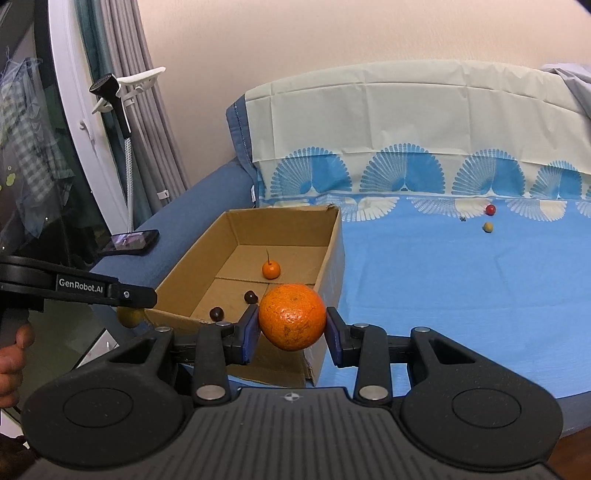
[INFO] the plain orange fruit @ (x=292, y=312) real width: 3.2 centimeters
[INFO] closer one (the cardboard box, the plain orange fruit @ (x=292, y=312)): the plain orange fruit
[INFO] sensor-to-black phone distance: 52.3 centimeters
